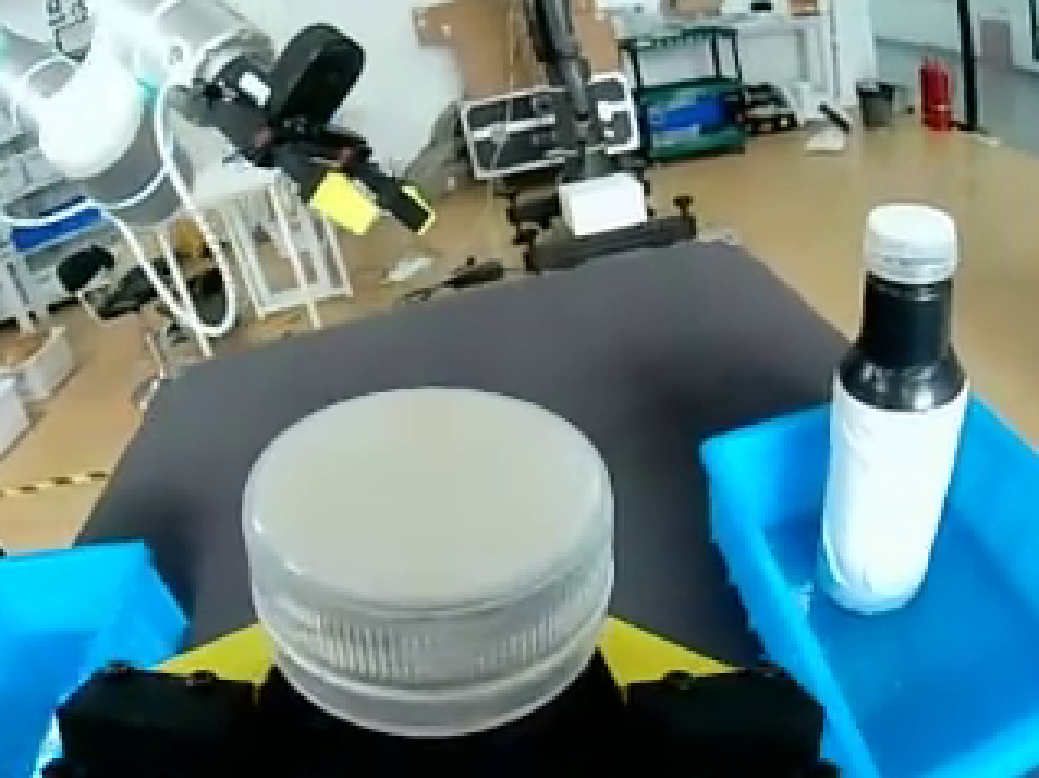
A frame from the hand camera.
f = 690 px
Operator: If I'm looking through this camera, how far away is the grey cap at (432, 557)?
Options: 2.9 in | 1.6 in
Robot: 2.9 in
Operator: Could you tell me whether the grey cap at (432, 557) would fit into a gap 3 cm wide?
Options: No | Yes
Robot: No
